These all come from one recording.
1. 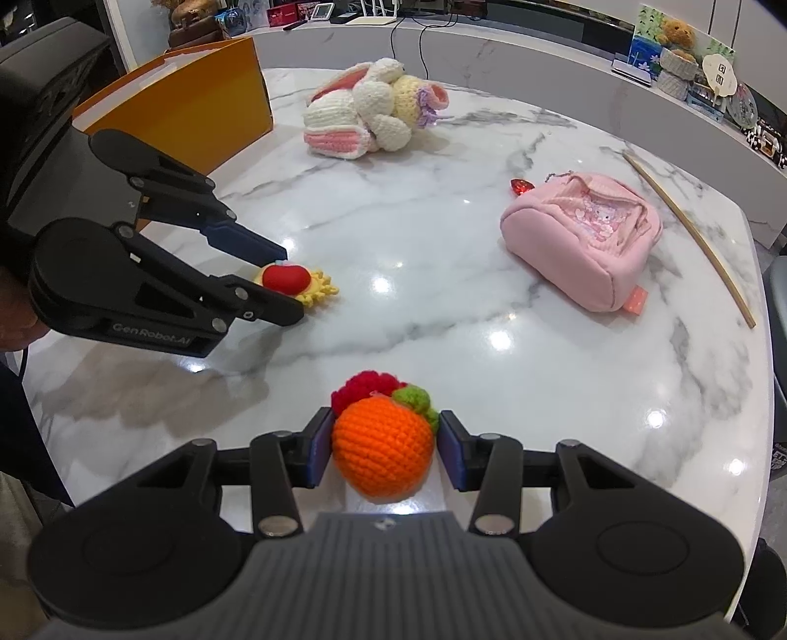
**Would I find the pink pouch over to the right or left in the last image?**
Right.

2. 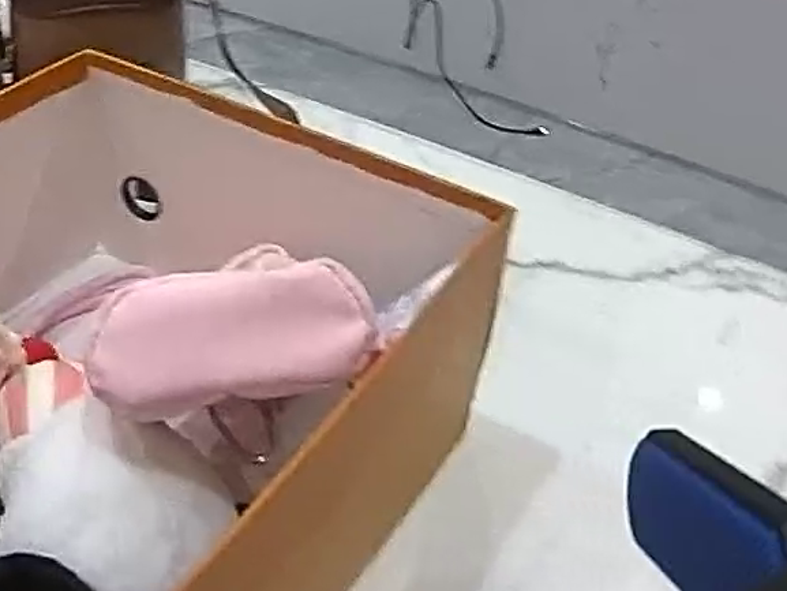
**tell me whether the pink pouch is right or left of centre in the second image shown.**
Left.

